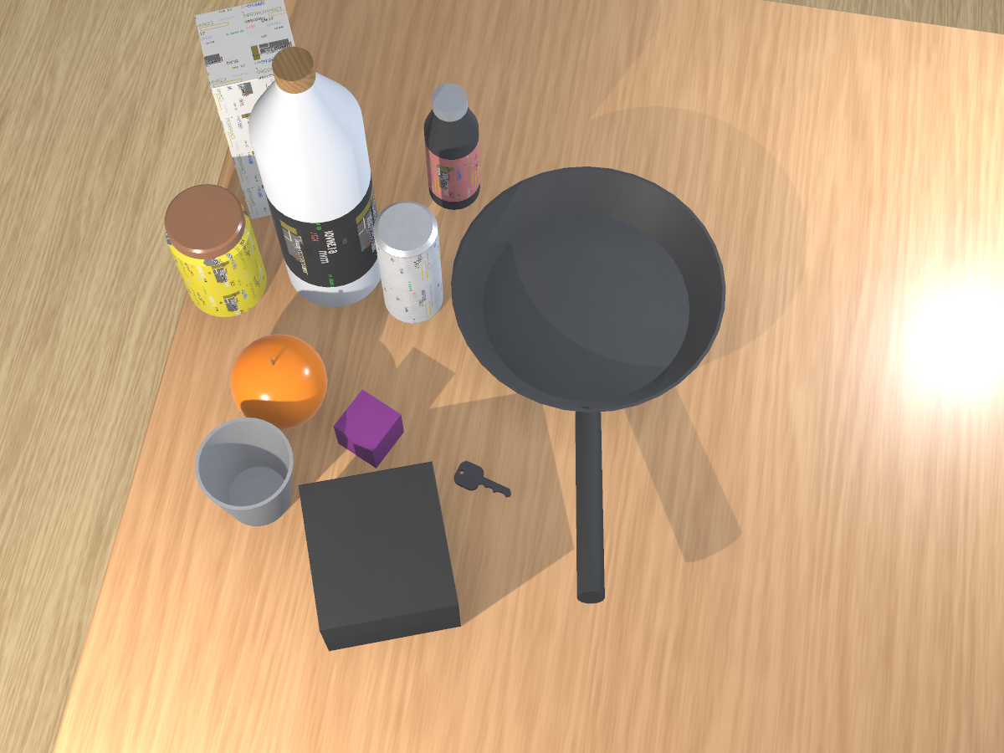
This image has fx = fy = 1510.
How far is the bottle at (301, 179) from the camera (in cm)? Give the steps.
True span ≈ 8.6 cm
Edges: (264, 190), (368, 162)
Apparent span = √((368 - 264)² + (190 - 162)²) = 108 px
Depth = focal length · true span / apparent span = 1510 · 8.6 / 108 = 120.2 cm
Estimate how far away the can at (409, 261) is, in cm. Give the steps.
True span ≈ 5.0 cm
Edges: (379, 266), (439, 257)
Apparent span = √((439 - 379)² + (266 - 257)²) = 61 px
Depth = focal length · true span / apparent span = 1510 · 5.0 / 61 = 123.8 cm
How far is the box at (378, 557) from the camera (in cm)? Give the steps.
True span ≈ 13.6 cm
Edges: (363, 473), (393, 639)
Apparent span = √((393 - 363)² + (639 - 473)²) = 169 px
Depth = focal length · true span / apparent span = 1510 · 13.6 / 169 = 121.5 cm
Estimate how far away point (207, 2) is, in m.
2.23
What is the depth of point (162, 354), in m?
2.01
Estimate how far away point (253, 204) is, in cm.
136.8
